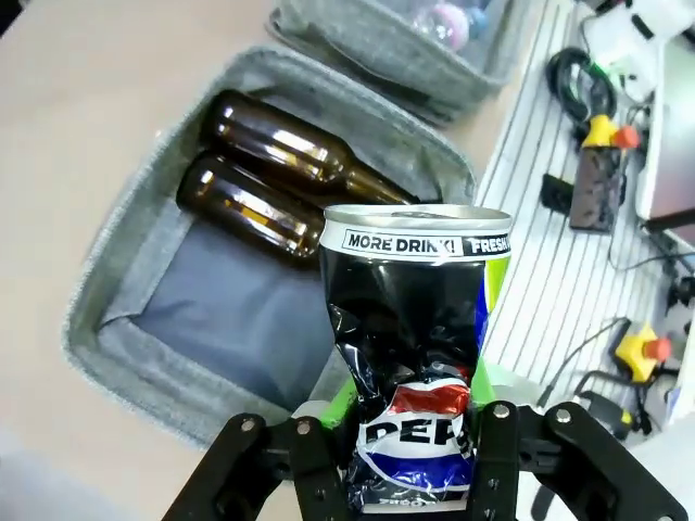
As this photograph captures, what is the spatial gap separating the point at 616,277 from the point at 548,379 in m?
0.232

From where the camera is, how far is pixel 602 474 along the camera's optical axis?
0.068 meters

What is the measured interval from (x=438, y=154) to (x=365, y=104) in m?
0.073

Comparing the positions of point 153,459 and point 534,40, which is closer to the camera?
point 153,459

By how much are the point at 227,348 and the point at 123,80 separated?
28.2 cm

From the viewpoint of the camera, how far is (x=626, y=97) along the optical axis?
60.5 cm

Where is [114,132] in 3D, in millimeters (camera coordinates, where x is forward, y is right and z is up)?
(312, -220, 126)

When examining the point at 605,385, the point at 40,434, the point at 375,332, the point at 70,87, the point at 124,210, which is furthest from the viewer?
the point at 605,385

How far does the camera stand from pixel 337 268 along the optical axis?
0.101 meters

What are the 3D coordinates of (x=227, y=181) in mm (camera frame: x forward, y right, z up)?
(275, -88, 62)

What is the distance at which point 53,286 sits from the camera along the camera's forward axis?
11.35 inches

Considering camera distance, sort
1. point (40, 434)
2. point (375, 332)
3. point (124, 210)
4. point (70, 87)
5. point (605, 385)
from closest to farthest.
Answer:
point (375, 332) → point (124, 210) → point (40, 434) → point (70, 87) → point (605, 385)

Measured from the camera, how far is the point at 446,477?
0.091 meters

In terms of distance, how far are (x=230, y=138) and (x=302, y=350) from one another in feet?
0.597

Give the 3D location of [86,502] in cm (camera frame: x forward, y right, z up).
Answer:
(27.1, -25.4, -22.9)

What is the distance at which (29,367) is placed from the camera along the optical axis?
0.275 m

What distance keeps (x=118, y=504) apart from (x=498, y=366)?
19.34 inches

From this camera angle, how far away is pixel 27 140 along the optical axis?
29.0cm

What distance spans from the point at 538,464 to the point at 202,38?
1.404 feet

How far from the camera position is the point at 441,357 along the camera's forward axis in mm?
100

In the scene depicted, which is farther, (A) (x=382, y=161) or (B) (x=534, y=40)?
(B) (x=534, y=40)

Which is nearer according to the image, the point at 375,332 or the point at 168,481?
the point at 375,332

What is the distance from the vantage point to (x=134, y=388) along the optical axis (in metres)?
0.245
